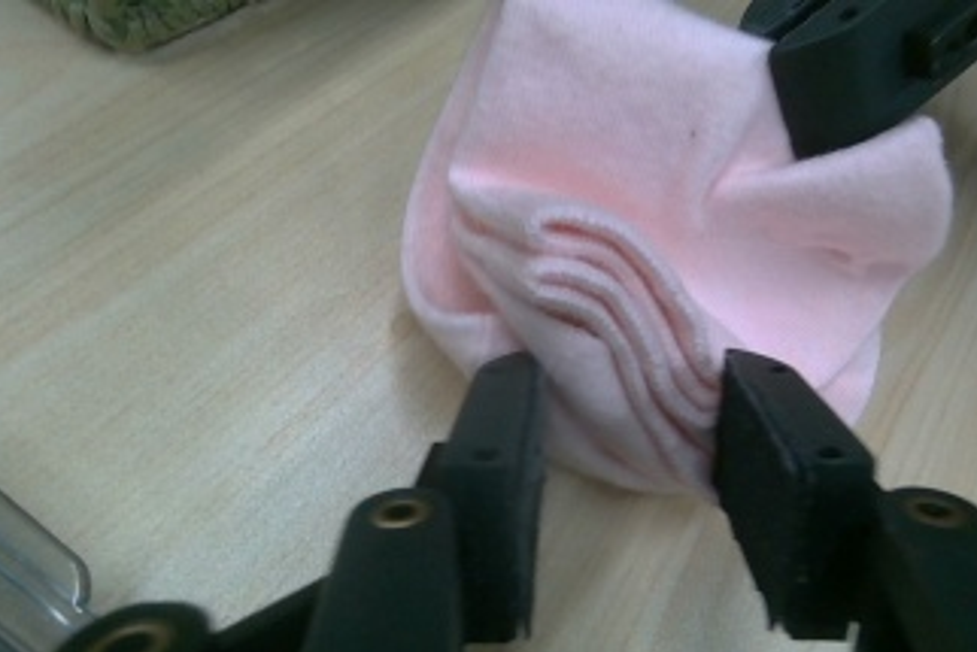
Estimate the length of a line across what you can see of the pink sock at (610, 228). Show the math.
Actual size: about 7.9 cm
Endpoints: (430, 147), (878, 349)
Size in the image = sqrt((878 - 430)^2 + (349 - 147)^2) = 491 px
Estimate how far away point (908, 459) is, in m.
0.142
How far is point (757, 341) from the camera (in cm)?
9.7
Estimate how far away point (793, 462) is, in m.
0.070
